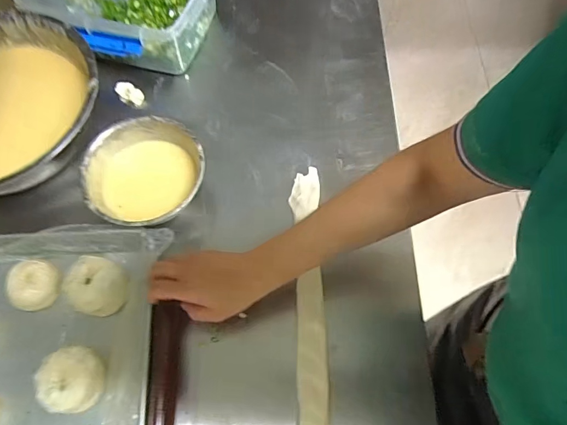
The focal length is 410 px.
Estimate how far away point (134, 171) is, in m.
0.542
